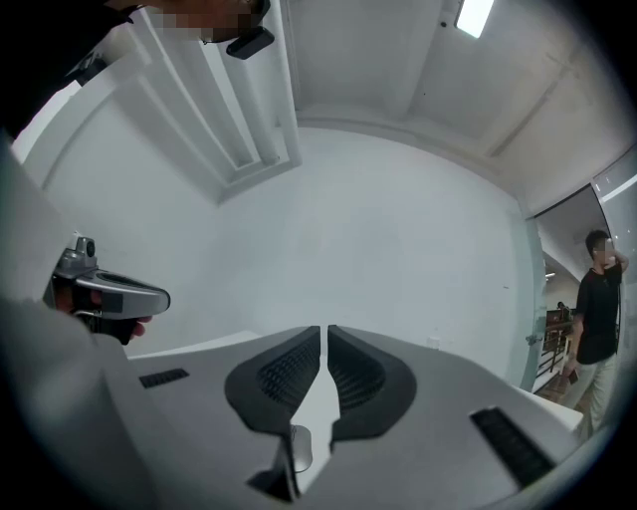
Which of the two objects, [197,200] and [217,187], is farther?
[217,187]

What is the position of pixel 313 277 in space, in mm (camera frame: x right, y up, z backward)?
(-40, -120, -777)

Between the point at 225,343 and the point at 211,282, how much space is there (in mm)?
495

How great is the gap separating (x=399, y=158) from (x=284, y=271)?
3.779 feet

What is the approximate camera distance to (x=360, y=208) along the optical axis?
85.9 cm

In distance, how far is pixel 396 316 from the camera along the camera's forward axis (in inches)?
27.26

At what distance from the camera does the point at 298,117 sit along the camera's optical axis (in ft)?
4.471

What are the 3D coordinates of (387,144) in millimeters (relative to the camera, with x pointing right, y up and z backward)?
(543, 888, -1003)

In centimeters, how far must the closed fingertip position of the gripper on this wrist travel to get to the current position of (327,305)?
66.2

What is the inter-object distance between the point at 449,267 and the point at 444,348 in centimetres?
46.5

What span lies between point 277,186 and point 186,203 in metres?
0.586

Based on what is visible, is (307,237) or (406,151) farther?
(406,151)

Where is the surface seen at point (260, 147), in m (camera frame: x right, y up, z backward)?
(-0.422, 0.745, -0.882)

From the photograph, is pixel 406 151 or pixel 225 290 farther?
pixel 406 151

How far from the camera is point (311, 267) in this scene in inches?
31.14

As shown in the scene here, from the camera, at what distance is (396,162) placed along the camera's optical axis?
3.093 feet

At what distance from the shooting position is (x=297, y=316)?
730 millimetres

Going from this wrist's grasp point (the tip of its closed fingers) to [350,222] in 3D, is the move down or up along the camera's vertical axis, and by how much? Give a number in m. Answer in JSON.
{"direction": "up", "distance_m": 0.235}

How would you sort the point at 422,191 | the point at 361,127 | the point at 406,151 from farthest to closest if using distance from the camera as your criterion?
the point at 361,127
the point at 406,151
the point at 422,191

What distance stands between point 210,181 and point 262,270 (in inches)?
28.64

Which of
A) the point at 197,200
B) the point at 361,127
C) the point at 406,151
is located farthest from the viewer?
the point at 361,127

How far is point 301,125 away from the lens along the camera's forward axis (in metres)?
1.312

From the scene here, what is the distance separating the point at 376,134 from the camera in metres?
1.236

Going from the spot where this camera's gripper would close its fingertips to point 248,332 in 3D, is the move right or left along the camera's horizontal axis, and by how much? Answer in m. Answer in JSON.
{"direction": "left", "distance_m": 0.343}

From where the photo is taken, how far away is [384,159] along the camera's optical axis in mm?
954

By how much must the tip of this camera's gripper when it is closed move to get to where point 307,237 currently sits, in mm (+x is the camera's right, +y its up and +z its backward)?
(-69, 148, -729)

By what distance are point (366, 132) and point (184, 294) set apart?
2063 mm
